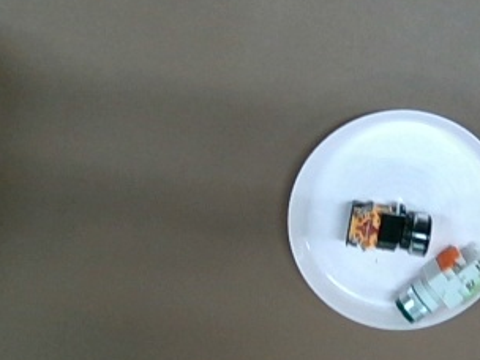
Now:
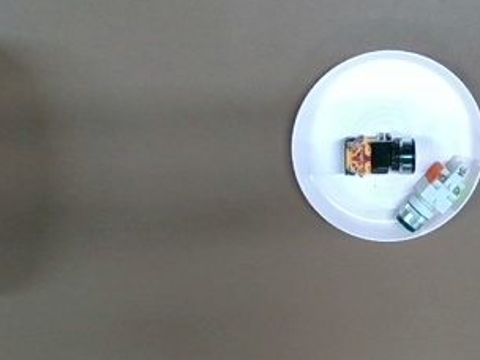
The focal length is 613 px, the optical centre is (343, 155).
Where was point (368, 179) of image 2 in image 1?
[371, 253]
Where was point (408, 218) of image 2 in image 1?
[408, 305]
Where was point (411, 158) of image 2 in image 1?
[424, 239]
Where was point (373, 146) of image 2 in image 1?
[383, 217]
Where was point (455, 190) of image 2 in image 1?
[469, 284]
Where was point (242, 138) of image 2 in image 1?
[234, 180]
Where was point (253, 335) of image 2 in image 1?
out of view
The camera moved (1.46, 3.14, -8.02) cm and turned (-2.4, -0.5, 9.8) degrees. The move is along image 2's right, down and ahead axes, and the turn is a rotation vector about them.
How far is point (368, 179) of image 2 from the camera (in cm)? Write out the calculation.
In image 1: (371, 253)
Lens distortion: small
With the camera's turn undone = (371, 253) rotated by (2.4, 0.5, -9.8) degrees = (390, 220)
Shift in y = 220 - 179 = 41 px
Pixels from centre = 220 - 155 = 65 px
Depth = (focal length * move down - pixels from centre * move ahead) / shift = (613 * 3.14 - 65 * (-8.02)) / 41 = (1924.82 - (-521.3)) / 41 = 2446.12 / 41 = 59.7 cm
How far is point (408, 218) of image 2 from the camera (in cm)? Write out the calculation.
In image 1: (408, 305)
Lens distortion: small
With the camera's turn undone = (408, 305) rotated by (2.4, 0.5, -9.8) degrees = (435, 265)
Shift in y = 265 - 218 = 47 px
Pixels from centre = 265 - 155 = 110 px
Depth = (focal length * move down - pixels from centre * move ahead) / shift = (613 * 3.14 - 110 * (-8.02)) / 47 = (1924.82 - (-882.2)) / 47 = 2807.02 / 47 = 59.7 cm
